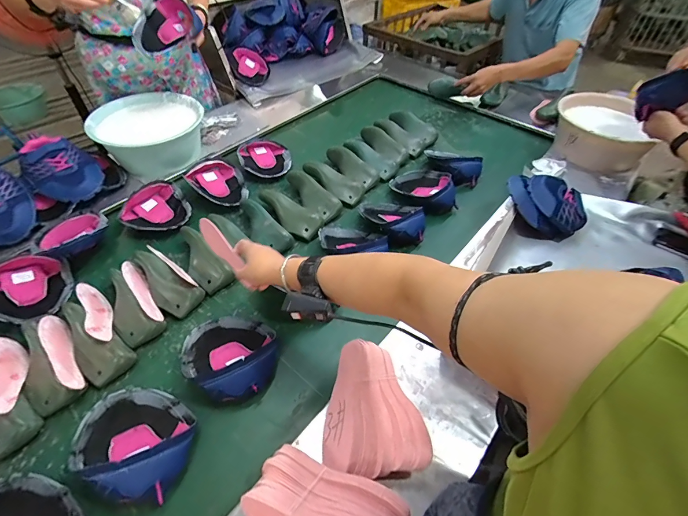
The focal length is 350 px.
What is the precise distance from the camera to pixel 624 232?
3.009 ft

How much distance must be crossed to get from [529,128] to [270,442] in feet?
4.639

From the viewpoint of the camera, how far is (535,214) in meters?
0.889

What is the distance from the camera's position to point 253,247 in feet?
2.024

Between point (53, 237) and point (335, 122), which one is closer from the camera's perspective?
point (53, 237)

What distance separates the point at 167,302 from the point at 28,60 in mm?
2146

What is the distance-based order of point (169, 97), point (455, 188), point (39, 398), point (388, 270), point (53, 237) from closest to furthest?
point (388, 270) < point (39, 398) < point (53, 237) < point (455, 188) < point (169, 97)

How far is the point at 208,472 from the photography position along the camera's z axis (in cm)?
55.4

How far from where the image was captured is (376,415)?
0.540 m

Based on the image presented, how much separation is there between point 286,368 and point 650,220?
3.225 ft

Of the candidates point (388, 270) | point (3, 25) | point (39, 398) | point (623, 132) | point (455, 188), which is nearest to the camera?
point (388, 270)

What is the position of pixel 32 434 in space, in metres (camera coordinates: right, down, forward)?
(-0.517, 0.292, 0.583)

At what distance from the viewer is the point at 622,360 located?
168mm

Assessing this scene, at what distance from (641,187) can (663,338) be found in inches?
48.94

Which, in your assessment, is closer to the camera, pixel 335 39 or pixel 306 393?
pixel 306 393

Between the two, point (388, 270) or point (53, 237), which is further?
point (53, 237)

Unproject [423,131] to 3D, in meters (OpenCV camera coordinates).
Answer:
(0.293, -0.471, 1.301)

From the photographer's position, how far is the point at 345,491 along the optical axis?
0.465 meters

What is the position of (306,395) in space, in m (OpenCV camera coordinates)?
(-0.067, 0.249, 0.633)

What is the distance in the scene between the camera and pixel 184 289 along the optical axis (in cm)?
73.6

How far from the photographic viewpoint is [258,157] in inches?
43.15

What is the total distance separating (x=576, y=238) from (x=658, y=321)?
2.730 feet

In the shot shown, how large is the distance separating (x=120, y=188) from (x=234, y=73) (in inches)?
28.27
